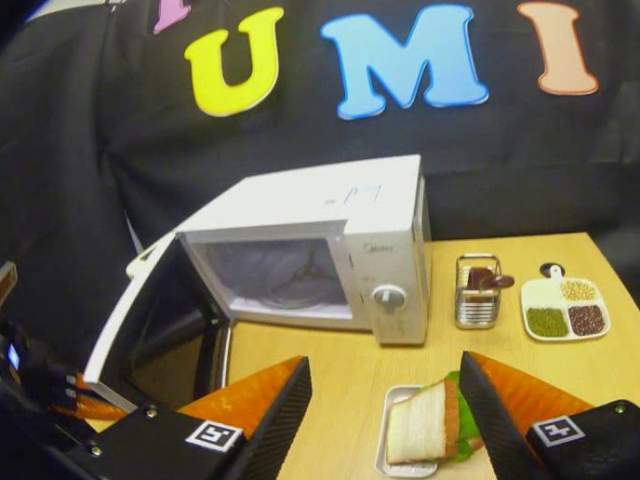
<question>How far is it from the spot at pixel (554,154) over to the spot at pixel (397,136)?
A: 219 millimetres B: 387 millimetres C: 684 millimetres D: 124 millimetres</question>
<answer>B: 387 millimetres</answer>
<question>What's the depth of the spot at pixel (554,154) in this frame?
A: 79 millimetres B: 508 millimetres C: 274 millimetres D: 147 millimetres</question>
<answer>B: 508 millimetres</answer>
<question>Does the spot at pixel (547,366) appear deeper in the image than the spot at pixel (433,42)?
A: Yes B: No</question>
<answer>B: No</answer>
<question>I need to know: is the spot at pixel (578,172) nearer the camera than the spot at pixel (513,413) is?
A: No B: Yes</question>
<answer>A: No</answer>
<question>Tell me how far into the scene the spot at pixel (397,136) sits, measured from the camera.
A: 1268 millimetres B: 625 millimetres</question>
<answer>B: 625 millimetres</answer>
<question>What's the as-the-crow-flies distance from the spot at pixel (433,42) to the spot at pixel (259,350)?
A: 259 millimetres B: 461 millimetres C: 1461 millimetres D: 820 millimetres</question>
<answer>D: 820 millimetres</answer>
